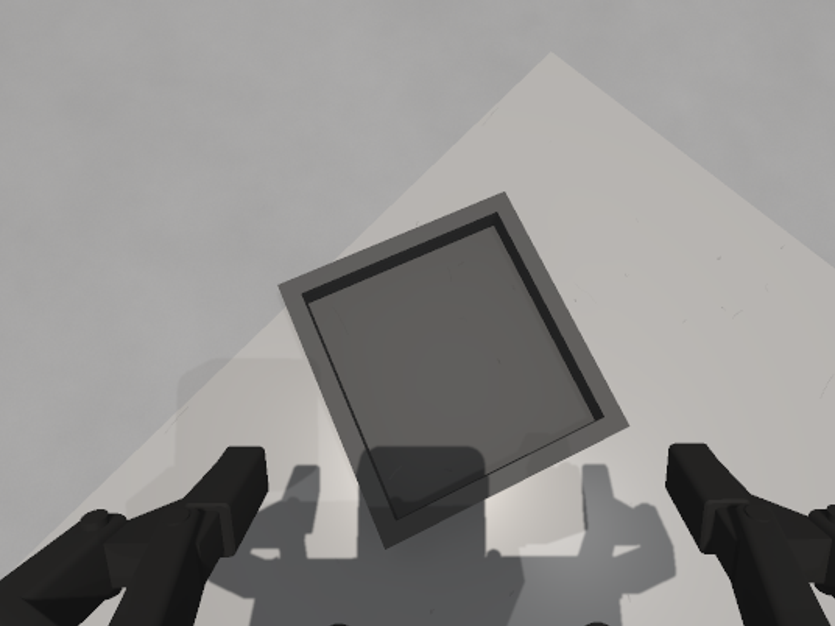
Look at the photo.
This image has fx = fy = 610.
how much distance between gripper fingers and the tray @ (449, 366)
Roughly 92 mm.
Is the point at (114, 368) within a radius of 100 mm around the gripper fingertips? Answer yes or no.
no
